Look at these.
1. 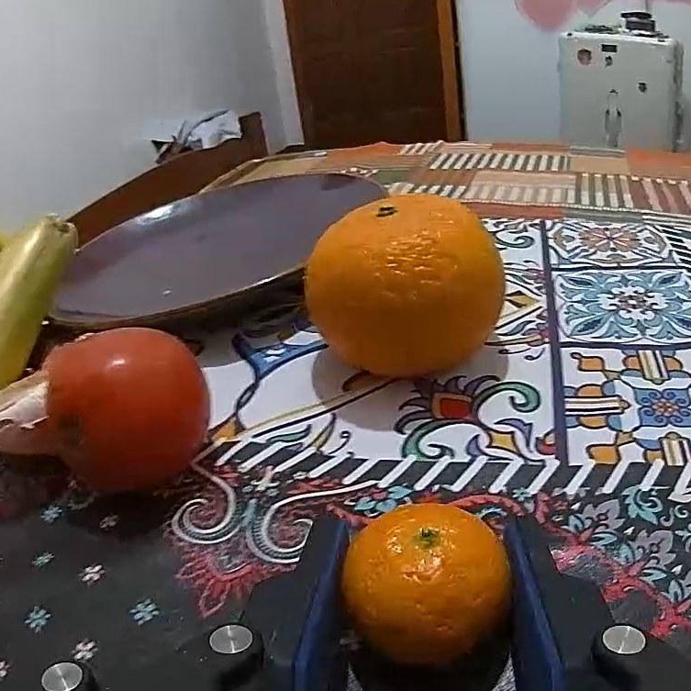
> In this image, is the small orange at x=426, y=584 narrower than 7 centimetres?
Yes.
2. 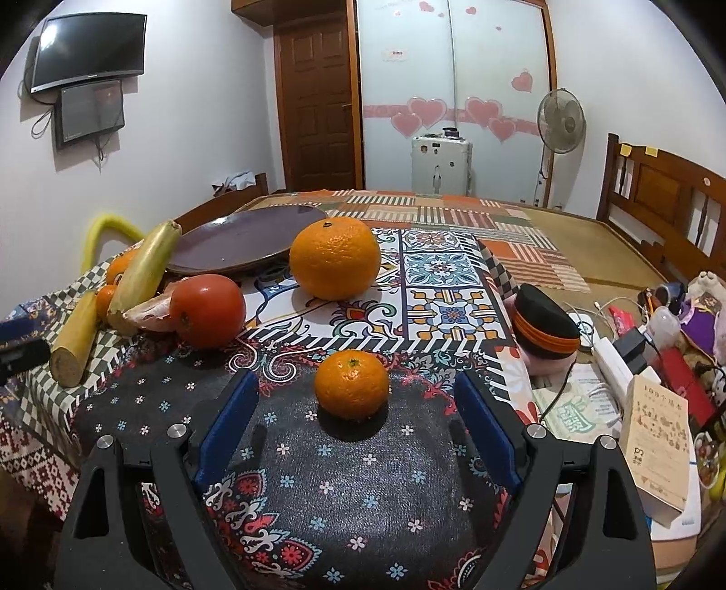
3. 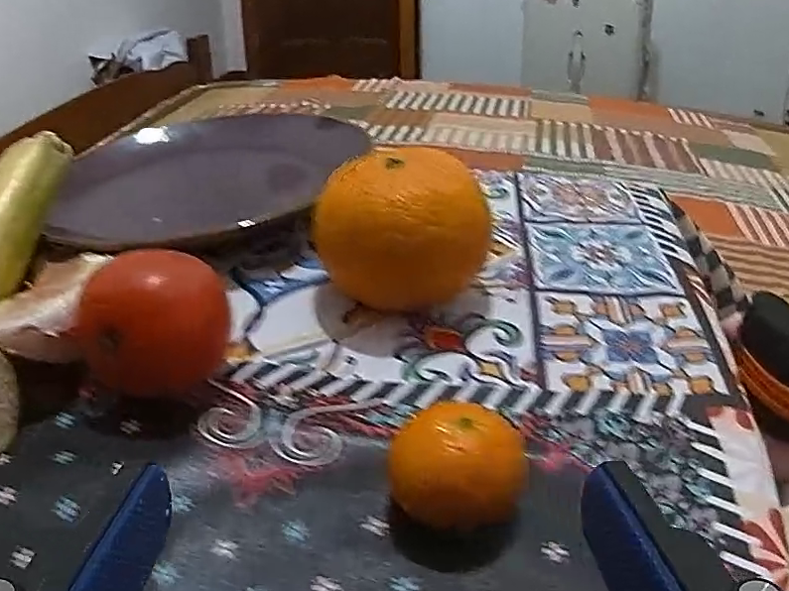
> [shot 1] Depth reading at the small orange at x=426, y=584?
Maybe 9.6 centimetres.
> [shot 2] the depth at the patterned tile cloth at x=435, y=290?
Roughly 21.4 centimetres from the viewpoint.
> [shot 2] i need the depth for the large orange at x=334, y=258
Maybe 17.9 centimetres.
